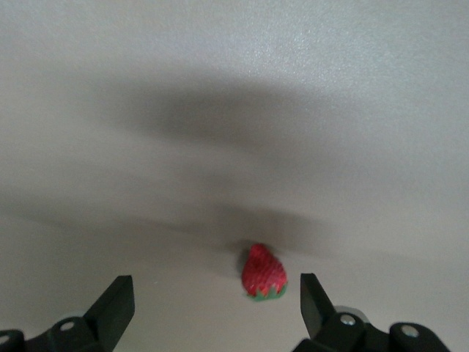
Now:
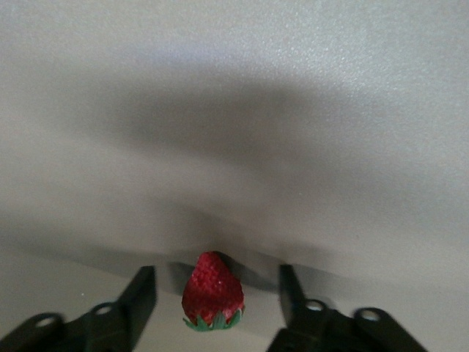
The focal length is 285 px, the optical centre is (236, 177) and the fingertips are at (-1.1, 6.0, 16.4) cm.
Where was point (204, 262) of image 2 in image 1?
[256, 251]
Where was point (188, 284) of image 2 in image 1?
[246, 269]
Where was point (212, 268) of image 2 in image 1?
[263, 256]
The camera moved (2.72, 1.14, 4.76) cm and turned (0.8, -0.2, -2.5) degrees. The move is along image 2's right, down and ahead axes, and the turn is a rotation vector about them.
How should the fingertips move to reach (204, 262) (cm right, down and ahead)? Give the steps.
Match in image 1: (256, 251)
Lens distortion: small
Corrected for the turn = (256, 251) rotated by (-0.8, 0.2, 2.5) degrees = (254, 256)
Disparity in x = 254 - 204 = 50 px
Pixels from centre = 254 - 236 = 18 px
Depth = (focal length * move right - pixels from centre * move ahead) / disparity = (285 * 2.72 - 18 * 4.76) / 50 = (775.2 - 85.68) / 50 = 689.52 / 50 = 13.8 cm
Right of the camera = (x - centre x) * depth / focal length = (204 - 236) * 13.8 / 285 = -1.5 cm
Down from the camera = (y - centre y) * depth / focal length = (262 - 177) * 13.8 / 285 = 4.1 cm
From the fingertips = (right, down, depth) - fingertips = (-1.5, 4.1, 13.8) - (-1.1, 6.0, 16.4) = (-0.4, -1.9, -2.6) cm
Would closing now pinch that exact spot? no
